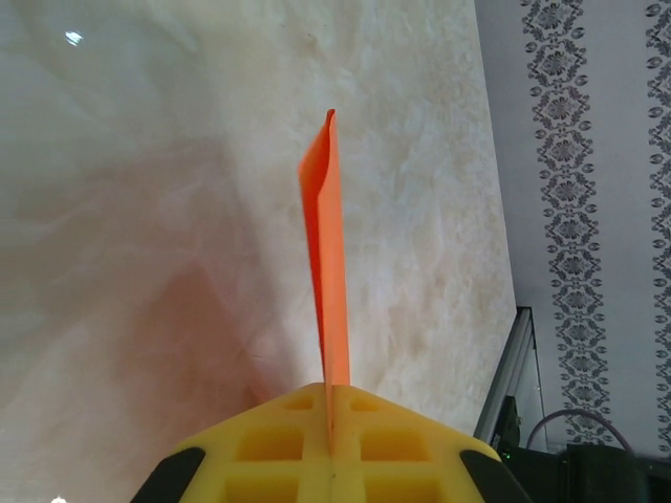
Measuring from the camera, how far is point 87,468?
11.6 cm

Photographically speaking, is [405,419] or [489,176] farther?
[489,176]

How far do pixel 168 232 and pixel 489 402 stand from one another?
0.445 meters

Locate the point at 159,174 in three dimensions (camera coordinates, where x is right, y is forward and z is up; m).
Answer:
(-0.057, 0.139, 0.027)

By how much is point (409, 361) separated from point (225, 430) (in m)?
0.241

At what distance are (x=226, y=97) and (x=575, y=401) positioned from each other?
2.629 feet

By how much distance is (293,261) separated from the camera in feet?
0.637

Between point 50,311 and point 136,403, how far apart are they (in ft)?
0.129

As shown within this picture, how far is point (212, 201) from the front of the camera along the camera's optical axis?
156 mm

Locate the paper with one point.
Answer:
(327,241)

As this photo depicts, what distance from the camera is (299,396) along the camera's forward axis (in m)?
0.084

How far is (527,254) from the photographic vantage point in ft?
2.184

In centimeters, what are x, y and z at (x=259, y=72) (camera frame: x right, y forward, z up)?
(-3.0, 18.1, 8.0)

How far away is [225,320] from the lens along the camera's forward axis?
0.159 meters

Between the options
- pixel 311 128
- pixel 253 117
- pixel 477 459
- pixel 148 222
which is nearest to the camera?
pixel 477 459

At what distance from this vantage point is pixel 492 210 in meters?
0.513

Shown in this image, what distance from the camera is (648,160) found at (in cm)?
54.9

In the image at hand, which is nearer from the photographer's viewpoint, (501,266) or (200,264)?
(200,264)
